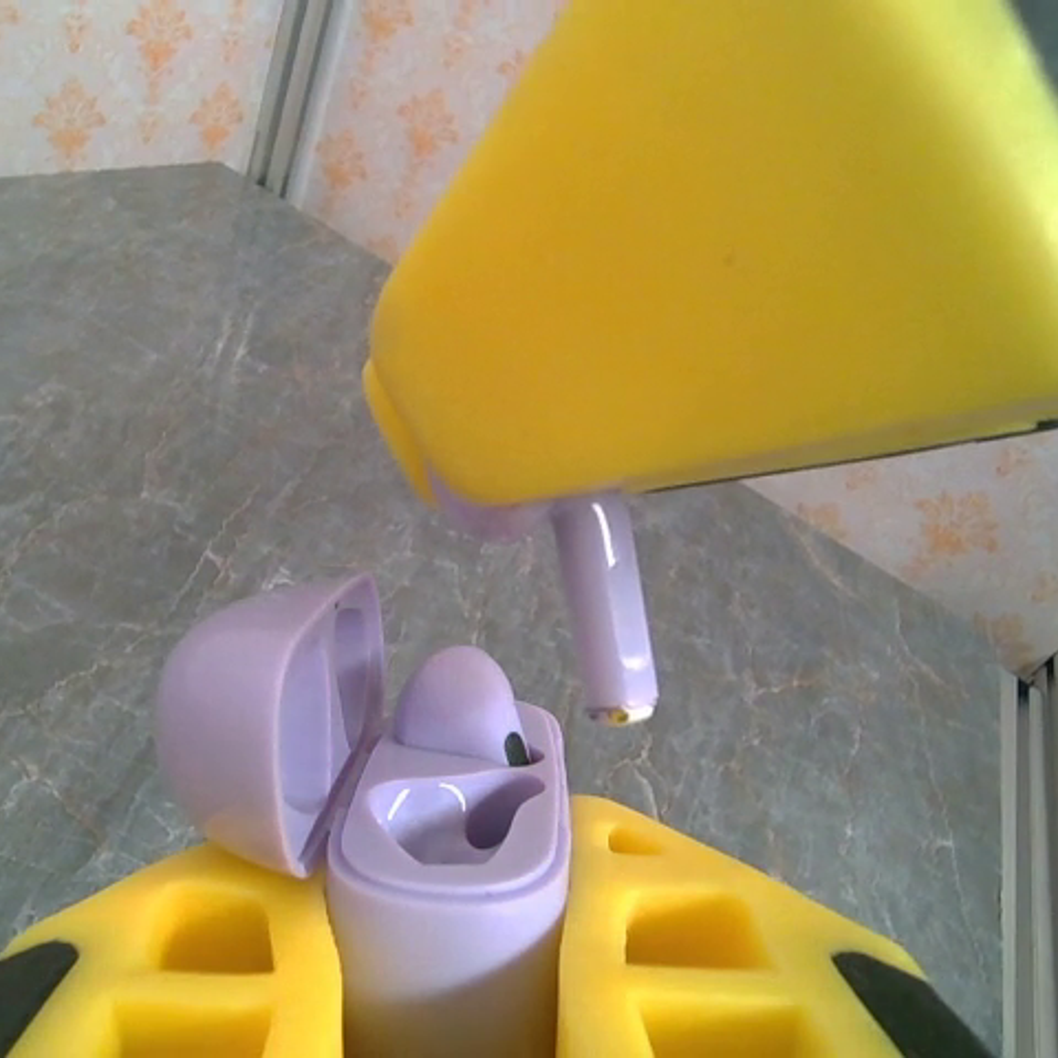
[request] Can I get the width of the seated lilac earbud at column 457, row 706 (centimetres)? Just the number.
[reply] 1.2
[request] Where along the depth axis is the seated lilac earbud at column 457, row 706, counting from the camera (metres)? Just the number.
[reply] 0.086
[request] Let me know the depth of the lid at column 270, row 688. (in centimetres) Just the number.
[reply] 6.6
